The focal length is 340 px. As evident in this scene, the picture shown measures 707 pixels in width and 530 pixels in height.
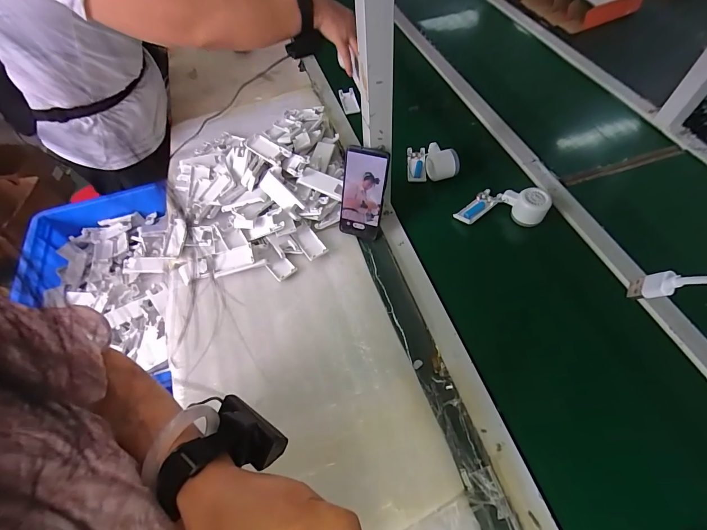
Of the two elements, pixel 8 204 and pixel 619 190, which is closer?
pixel 619 190

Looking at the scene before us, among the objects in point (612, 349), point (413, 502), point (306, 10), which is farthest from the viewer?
point (612, 349)

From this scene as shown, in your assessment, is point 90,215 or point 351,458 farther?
point 90,215

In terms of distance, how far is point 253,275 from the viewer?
0.620m

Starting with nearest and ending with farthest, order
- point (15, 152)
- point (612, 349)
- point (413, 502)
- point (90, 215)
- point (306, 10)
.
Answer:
point (413, 502) < point (306, 10) < point (612, 349) < point (90, 215) < point (15, 152)

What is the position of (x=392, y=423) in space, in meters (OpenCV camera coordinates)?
(0.055, 0.222, 0.477)

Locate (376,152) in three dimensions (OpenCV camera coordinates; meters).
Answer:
(0.038, -0.189, 0.569)

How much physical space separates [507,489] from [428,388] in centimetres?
15.1

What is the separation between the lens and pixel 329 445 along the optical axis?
473 mm

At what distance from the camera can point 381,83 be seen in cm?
48.9

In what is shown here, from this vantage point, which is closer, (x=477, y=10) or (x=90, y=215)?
(x=90, y=215)

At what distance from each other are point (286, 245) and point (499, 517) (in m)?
0.512

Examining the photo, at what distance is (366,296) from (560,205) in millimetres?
442

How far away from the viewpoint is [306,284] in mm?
608

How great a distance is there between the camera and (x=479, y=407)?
1.587 ft

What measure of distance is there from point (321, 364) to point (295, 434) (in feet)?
0.336

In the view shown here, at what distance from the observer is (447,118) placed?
0.852m

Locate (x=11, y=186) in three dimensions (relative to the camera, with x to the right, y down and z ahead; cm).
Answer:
(-147.9, -34.1, 146.8)

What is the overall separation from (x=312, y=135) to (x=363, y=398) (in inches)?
22.41

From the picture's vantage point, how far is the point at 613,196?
716mm

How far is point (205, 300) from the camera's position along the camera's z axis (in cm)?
60.3

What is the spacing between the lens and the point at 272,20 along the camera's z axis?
59.9 centimetres

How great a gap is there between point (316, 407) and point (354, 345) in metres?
0.108
